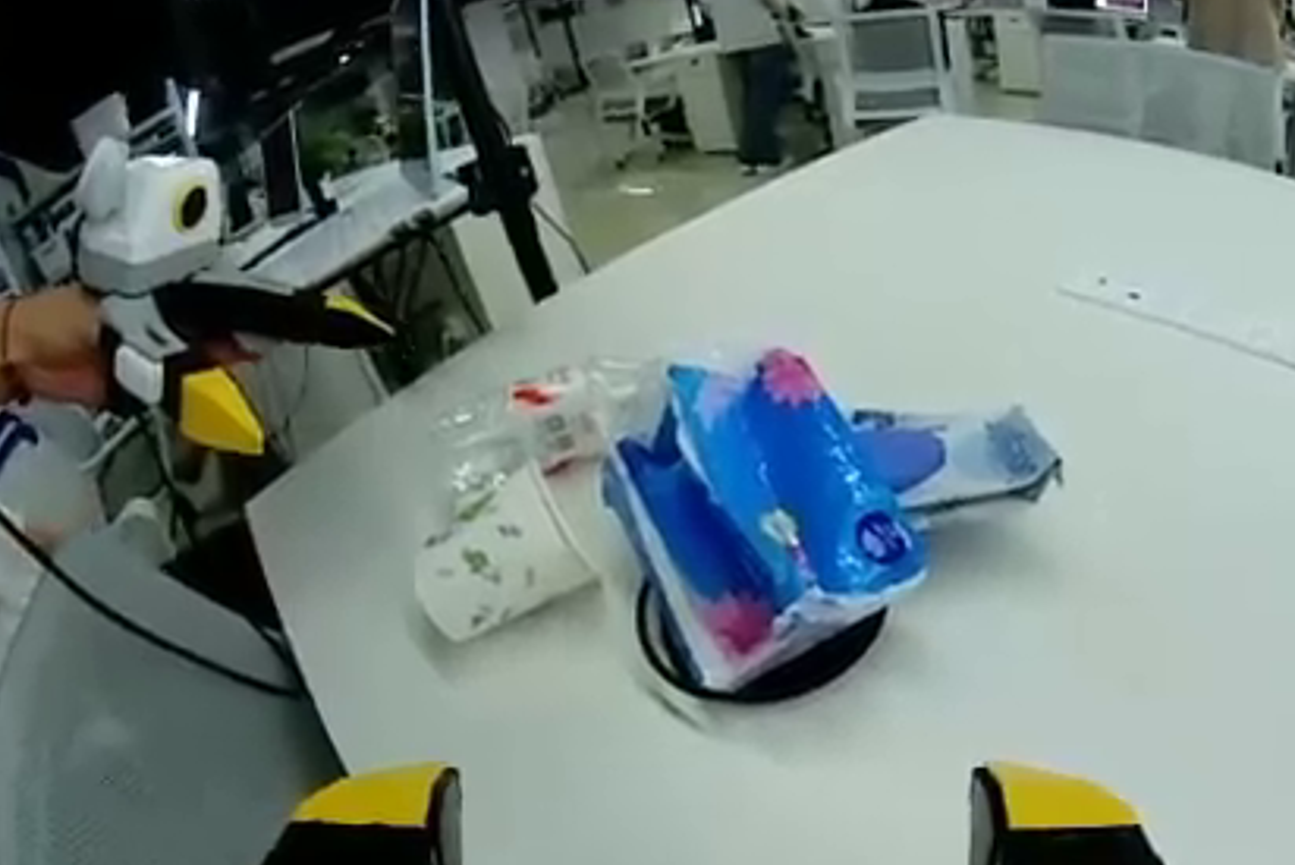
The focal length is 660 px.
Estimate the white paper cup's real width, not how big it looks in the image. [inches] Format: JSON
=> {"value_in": 2.2}
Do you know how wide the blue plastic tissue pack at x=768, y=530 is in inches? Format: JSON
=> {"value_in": 4.2}
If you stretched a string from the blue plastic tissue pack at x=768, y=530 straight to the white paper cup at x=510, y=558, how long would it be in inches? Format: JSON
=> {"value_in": 4.7}
